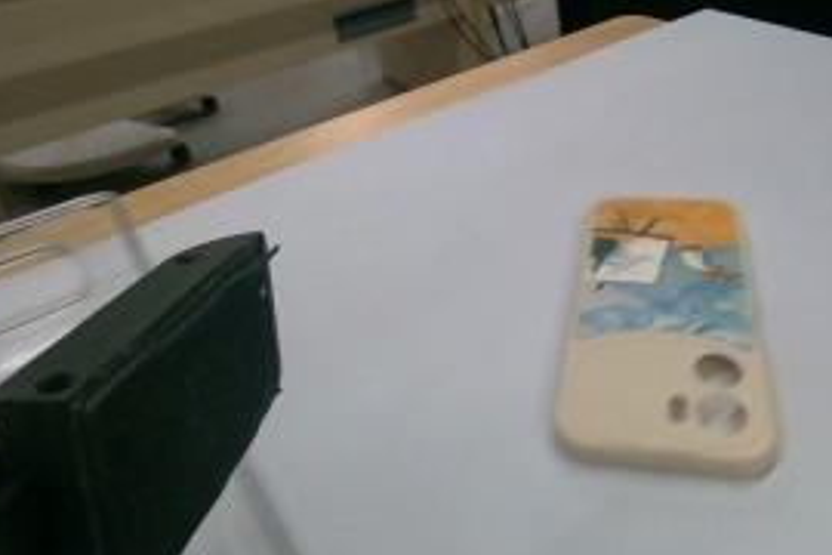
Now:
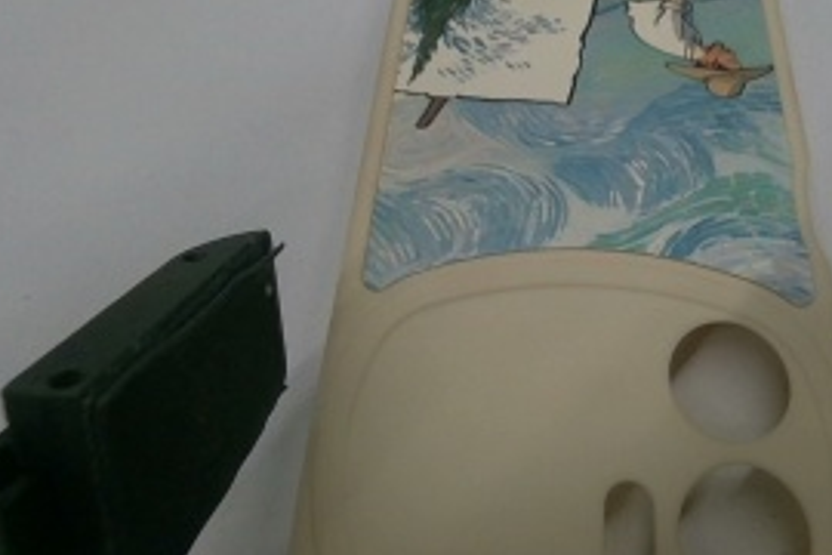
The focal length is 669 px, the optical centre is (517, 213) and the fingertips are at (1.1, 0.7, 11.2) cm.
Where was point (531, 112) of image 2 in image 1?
[641, 287]
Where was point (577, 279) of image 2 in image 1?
[657, 339]
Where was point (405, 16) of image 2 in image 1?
[588, 253]
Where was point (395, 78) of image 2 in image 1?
[585, 275]
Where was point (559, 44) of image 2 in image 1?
[651, 265]
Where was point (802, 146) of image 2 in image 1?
[754, 302]
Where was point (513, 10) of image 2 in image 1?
[633, 252]
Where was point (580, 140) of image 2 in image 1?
[661, 296]
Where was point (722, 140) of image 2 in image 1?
[719, 298]
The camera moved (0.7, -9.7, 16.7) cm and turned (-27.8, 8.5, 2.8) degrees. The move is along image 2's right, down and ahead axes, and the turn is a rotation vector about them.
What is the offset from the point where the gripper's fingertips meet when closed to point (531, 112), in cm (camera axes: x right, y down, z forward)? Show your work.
Match in image 1: (641, 287)
Lens distortion: small
With the camera's turn undone = (641, 287) rotated by (27.8, -8.5, -2.8) degrees = (539, -53)
Shift in y = -53 - 112 = -165 px
Pixels from centre = -53 - 213 = -266 px
Depth = (focal length * move down - pixels from centre * move ahead) / shift = (669 * (-9.7) - (-266) * 16.7) / (-165) = (-6489.3 - (-4442.2)) / (-165) = -2047.1 / (-165) = 12.4 cm
Right of the camera = (x - centre x) * depth / focal length = (531 - 517) * 12.4 / 669 = 0.3 cm
Down from the camera = (y - centre y) * depth / focal length = (112 - 213) * 12.4 / 669 = -1.9 cm
From the fingertips = (right, down, depth) - fingertips = (0.3, -1.9, 12.4) - (1.1, 0.7, 11.2) = (-0.8, -2.6, 1.2) cm
Would closing now pinch that exact spot? no
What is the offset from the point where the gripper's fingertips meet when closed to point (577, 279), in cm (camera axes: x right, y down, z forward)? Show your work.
Match in image 1: (657, 339)
Lens distortion: small
With the camera's turn undone = (657, 339) rotated by (27.8, -8.5, -2.8) degrees = (554, 2)
Shift in y = 2 - 279 = -277 px
Pixels from centre = 2 - 213 = -211 px
Depth = (focal length * move down - pixels from centre * move ahead) / shift = (669 * (-9.7) - (-211) * 16.7) / (-277) = (-6489.3 - (-3523.7)) / (-277) = -2965.6 / (-277) = 10.7 cm
Right of the camera = (x - centre x) * depth / focal length = (577 - 517) * 10.7 / 669 = 1.0 cm
Down from the camera = (y - centre y) * depth / focal length = (279 - 213) * 10.7 / 669 = 1.1 cm
From the fingertips = (right, down, depth) - fingertips = (1.0, 1.1, 10.7) - (1.1, 0.7, 11.2) = (-0.1, 0.4, -0.5) cm
Would closing now pinch that exact spot? yes
